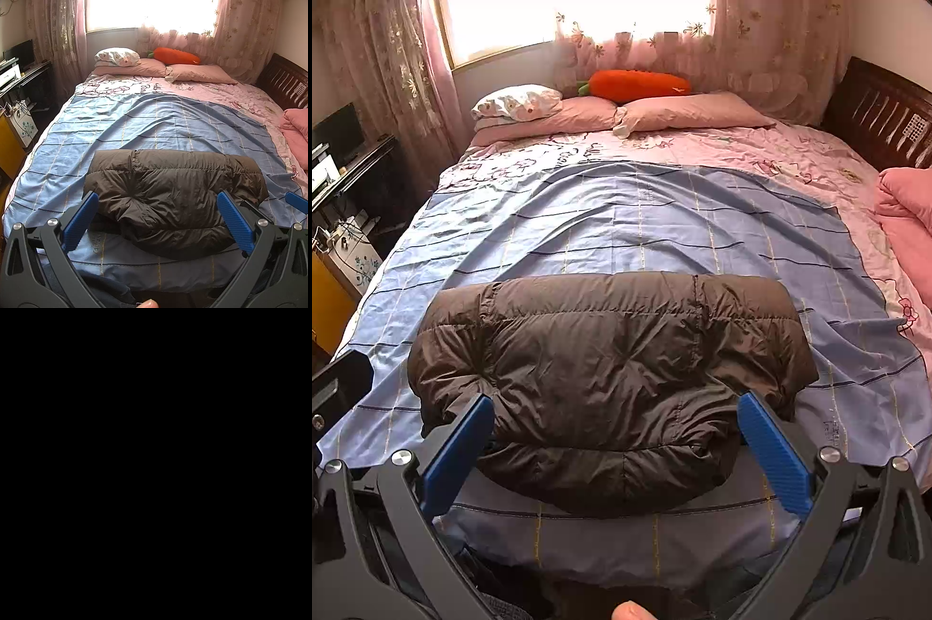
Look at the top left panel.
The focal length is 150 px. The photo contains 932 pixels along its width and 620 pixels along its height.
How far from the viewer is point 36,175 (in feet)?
1.501

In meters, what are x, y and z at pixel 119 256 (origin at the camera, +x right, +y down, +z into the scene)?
(-0.097, 0.283, 0.320)

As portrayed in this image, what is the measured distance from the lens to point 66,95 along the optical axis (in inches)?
58.10

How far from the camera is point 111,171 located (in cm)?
37.1

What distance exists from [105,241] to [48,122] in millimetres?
1732

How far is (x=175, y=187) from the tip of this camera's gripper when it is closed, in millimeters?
220

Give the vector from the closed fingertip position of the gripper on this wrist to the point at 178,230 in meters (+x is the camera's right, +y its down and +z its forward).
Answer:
(0.051, 0.143, 0.164)

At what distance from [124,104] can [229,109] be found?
68.4 cm

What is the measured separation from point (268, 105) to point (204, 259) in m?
1.444

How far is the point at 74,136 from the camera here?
0.613 m

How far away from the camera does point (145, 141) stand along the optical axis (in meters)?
0.609

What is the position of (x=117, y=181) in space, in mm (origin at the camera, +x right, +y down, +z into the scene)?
(-93, 70, 359)

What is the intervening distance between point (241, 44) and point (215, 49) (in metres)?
0.346

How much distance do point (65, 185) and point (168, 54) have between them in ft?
4.662

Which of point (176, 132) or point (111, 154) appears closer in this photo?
point (111, 154)

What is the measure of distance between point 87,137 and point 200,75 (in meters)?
1.077

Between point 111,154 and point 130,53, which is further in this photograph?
point 130,53

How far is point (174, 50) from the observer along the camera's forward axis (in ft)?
3.966

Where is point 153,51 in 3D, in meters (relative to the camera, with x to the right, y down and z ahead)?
(-0.015, -1.058, 1.230)

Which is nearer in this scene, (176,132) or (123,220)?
(123,220)

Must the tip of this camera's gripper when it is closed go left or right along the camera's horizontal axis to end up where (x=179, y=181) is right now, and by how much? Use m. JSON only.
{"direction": "right", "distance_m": 0.060}

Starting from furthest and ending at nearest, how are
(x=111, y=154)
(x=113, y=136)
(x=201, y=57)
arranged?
(x=201, y=57)
(x=113, y=136)
(x=111, y=154)

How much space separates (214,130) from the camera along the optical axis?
0.698 m

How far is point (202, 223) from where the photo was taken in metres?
0.302

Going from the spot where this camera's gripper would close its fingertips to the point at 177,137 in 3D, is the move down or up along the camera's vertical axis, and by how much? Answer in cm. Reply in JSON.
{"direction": "up", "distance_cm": 10.5}

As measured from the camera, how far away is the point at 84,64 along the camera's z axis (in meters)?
1.289

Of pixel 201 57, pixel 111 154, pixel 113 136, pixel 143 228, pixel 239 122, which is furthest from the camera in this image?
pixel 201 57
